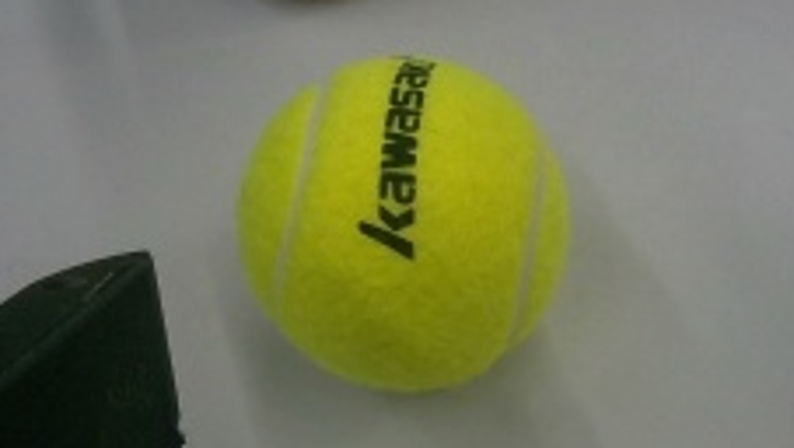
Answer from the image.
Q1. depth from camera for the yellow tennis ball located at (403, 211)
(Unit: mm) Don't use digits.
A1. One hundred twenty-seven millimetres

Q2. Can I get the width of the yellow tennis ball located at (403, 211) (mm)? Don't use digits.
A2. Sixty-three millimetres

